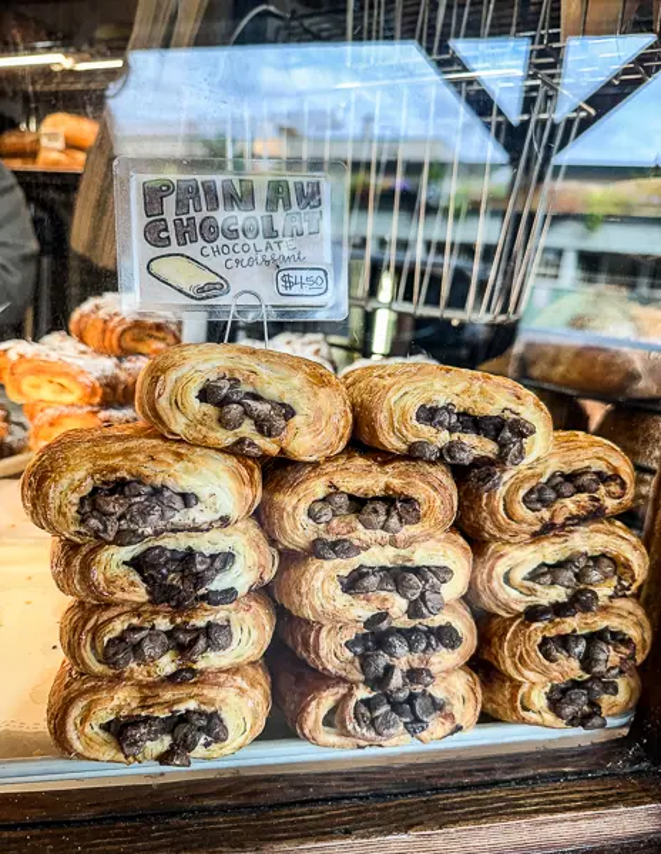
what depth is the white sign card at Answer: 0.469m.
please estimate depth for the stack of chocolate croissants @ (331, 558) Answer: 0.453m.
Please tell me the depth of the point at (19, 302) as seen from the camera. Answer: 0.477m.
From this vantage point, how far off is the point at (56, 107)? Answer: 0.534m.
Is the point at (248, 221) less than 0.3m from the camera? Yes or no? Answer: No.
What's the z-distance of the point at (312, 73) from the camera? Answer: 0.516m.
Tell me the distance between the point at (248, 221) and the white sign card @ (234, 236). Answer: 0.010m.
